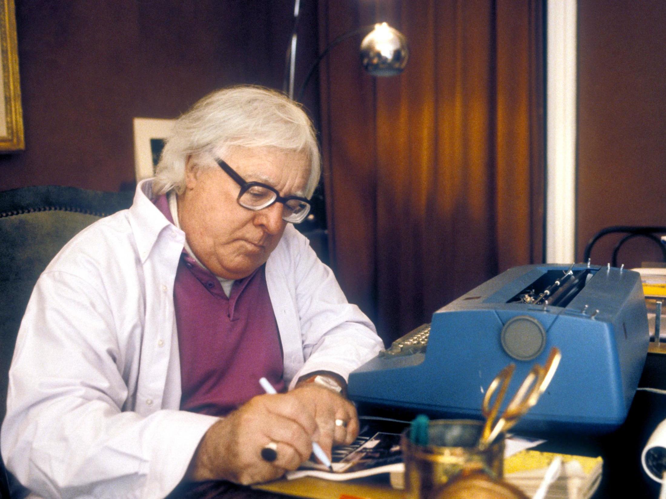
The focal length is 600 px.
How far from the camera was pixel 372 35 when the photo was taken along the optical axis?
228 cm

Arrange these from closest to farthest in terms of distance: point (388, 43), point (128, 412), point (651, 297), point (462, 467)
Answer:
point (462, 467) < point (128, 412) < point (651, 297) < point (388, 43)

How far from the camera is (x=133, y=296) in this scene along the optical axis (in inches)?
43.2

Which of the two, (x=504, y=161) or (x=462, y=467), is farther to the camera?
(x=504, y=161)

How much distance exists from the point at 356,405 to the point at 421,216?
2.19 m

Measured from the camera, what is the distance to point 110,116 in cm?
228

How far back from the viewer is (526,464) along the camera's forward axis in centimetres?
70

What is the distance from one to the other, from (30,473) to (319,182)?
2614mm

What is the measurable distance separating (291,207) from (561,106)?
2.12 metres

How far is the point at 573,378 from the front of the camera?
2.60 ft

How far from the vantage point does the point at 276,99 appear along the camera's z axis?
1292 millimetres

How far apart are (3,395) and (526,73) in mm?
2515

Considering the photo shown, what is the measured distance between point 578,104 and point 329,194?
1351 mm

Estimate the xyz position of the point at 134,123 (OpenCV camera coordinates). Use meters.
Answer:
(-0.80, -0.51, 2.38)

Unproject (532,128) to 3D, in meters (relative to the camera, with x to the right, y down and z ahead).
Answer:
(0.94, -0.57, 2.81)

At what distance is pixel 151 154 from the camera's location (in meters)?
2.46

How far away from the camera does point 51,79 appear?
80.2 inches

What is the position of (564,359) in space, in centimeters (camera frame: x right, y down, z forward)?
(31, 15, 80)

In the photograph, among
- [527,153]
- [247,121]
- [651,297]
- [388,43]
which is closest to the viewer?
[247,121]

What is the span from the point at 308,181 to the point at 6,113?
1098mm

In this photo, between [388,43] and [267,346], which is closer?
[267,346]

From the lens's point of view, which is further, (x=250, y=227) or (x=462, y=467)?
(x=250, y=227)

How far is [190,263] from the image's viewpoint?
1.26 metres
